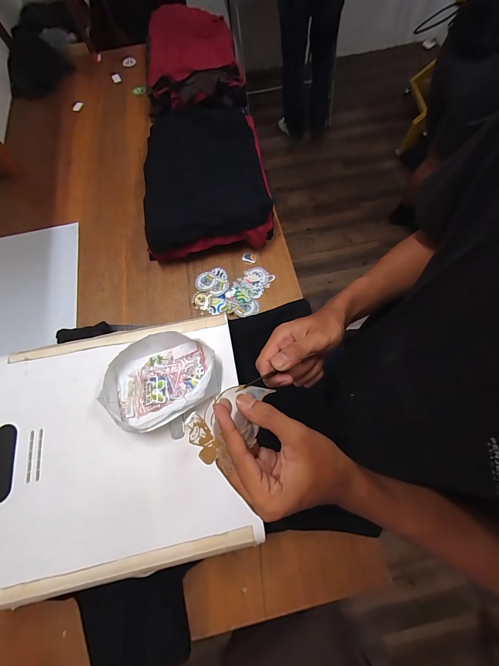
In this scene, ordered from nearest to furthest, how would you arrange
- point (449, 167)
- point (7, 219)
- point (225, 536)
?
point (449, 167), point (225, 536), point (7, 219)

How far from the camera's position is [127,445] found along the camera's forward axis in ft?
1.759

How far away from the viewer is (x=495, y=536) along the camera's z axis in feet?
0.964

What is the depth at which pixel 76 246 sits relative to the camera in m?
0.929

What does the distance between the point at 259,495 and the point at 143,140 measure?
1.230 meters

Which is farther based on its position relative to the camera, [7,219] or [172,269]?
[7,219]

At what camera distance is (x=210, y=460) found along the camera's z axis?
26.0 cm

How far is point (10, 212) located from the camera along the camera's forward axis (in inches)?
39.82

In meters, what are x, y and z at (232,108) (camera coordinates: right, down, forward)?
(-0.059, -0.846, 1.035)

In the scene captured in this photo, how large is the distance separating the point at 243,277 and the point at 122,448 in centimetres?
49.4

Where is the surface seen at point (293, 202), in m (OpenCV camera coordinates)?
(0.293, -0.849, 1.809)

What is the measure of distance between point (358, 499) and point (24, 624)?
72.5 centimetres

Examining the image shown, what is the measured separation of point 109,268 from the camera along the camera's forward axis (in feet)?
2.813

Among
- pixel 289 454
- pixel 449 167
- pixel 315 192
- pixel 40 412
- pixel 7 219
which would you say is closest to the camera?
pixel 289 454

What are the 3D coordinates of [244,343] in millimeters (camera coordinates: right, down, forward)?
(-9, 21, 708)

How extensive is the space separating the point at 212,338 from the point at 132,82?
1.214 metres

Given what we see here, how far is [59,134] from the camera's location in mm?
1043

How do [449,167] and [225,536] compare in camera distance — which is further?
[225,536]

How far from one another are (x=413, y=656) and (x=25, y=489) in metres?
1.502

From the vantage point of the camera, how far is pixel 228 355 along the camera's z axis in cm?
57.3

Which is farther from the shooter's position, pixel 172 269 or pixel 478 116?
pixel 478 116

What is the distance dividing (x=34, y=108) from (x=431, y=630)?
98.13 inches

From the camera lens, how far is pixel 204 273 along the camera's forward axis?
2.697 ft
